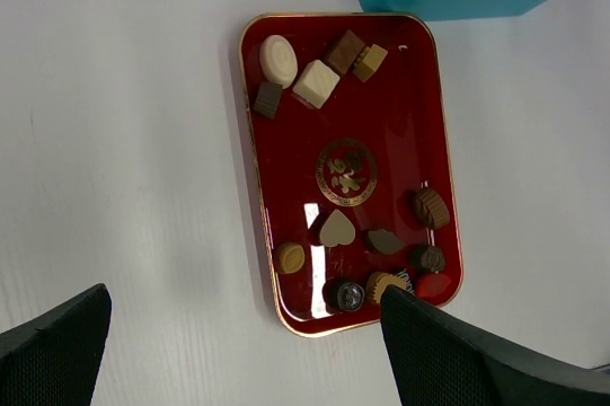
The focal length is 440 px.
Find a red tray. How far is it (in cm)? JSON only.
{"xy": [344, 130], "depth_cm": 35.6}
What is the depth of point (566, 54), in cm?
42.2
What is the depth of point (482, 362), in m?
0.09
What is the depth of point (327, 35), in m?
0.35
